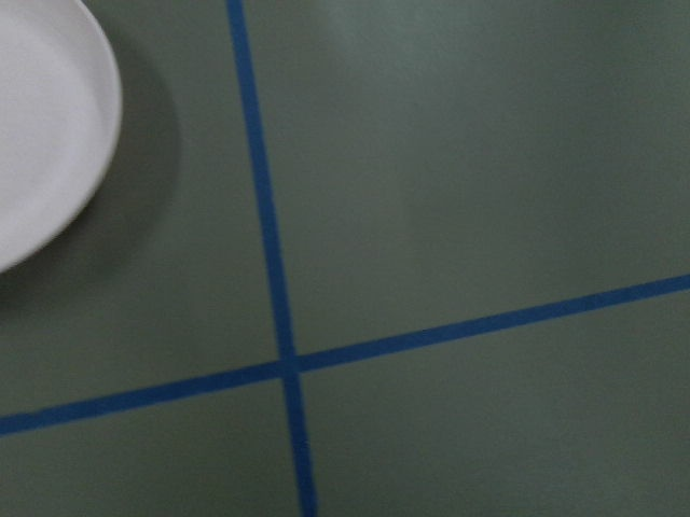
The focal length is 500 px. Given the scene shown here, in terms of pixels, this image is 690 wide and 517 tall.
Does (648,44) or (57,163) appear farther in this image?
(648,44)

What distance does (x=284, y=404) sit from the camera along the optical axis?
11.49 inches

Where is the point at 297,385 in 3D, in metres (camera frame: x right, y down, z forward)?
(-0.029, 0.074, 0.298)

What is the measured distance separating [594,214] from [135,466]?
33.2cm

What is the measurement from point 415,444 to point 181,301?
0.165 meters

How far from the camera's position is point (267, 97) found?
318mm

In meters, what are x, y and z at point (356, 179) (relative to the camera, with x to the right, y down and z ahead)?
(0.007, -0.053, 0.323)

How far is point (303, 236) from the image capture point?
1.012ft

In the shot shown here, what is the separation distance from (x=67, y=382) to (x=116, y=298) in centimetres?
5.1

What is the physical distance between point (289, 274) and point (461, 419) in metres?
0.141

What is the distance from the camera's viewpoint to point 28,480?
10.30 inches

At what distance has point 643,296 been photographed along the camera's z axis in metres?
0.350

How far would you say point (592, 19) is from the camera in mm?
377

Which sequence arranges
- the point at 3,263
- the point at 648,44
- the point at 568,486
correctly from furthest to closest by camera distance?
the point at 648,44 → the point at 568,486 → the point at 3,263

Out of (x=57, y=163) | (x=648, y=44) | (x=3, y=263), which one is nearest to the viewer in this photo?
(x=3, y=263)

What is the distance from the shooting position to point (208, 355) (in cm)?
28.8

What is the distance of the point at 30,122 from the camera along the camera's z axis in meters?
0.288

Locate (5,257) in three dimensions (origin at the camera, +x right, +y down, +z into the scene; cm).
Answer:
(-18.3, -0.1, 26.9)

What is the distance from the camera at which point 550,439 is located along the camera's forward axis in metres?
0.323

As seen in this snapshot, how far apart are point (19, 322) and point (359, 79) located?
0.251m

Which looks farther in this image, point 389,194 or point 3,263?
point 389,194

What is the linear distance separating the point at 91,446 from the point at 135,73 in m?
0.218

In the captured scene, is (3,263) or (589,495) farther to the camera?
(589,495)
